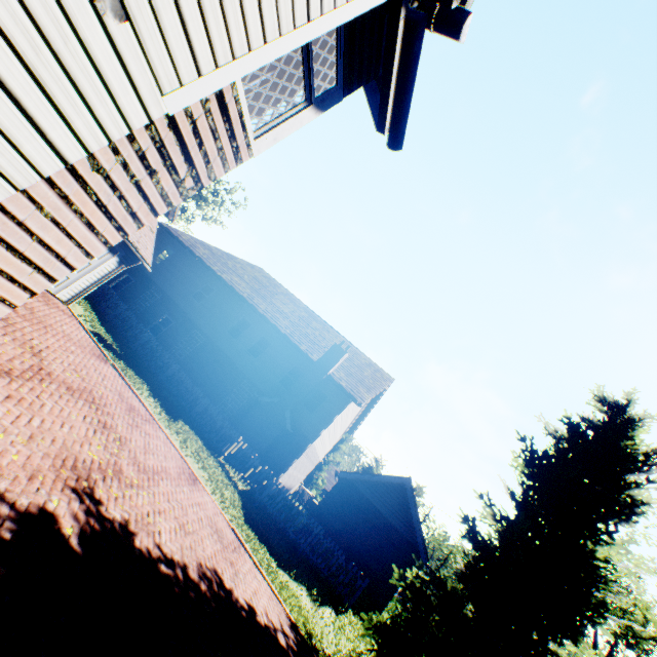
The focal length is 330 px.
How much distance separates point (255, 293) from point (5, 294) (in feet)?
70.8

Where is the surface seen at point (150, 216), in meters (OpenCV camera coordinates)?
(-1.90, -1.20, 3.50)

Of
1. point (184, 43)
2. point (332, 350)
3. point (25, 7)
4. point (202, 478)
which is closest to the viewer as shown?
point (25, 7)

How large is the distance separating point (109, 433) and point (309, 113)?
8.04 m

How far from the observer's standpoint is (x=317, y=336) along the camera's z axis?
23984 millimetres

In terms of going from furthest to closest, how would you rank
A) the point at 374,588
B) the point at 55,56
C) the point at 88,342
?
the point at 374,588
the point at 88,342
the point at 55,56

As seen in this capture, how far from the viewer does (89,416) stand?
758 centimetres

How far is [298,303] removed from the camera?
27.7m

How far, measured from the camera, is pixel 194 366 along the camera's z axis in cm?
2056

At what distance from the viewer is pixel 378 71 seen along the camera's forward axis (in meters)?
4.68

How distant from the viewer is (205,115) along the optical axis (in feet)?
10.7

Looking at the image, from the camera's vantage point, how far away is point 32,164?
2.11 m

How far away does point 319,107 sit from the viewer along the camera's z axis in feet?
14.0

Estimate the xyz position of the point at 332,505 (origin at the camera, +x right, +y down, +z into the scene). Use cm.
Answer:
(19, 915, 1697)

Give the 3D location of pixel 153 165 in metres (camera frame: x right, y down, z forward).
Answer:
(-1.71, -1.59, 3.20)

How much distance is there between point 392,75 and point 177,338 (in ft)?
67.8

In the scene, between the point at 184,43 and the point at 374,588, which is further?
the point at 374,588

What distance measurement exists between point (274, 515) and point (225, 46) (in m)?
15.6

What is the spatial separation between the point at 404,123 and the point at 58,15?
4.02 metres

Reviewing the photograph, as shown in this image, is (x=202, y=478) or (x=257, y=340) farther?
(x=257, y=340)

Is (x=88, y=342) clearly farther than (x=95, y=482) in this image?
Yes

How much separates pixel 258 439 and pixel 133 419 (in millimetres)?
8939

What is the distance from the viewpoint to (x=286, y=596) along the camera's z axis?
34.3 ft
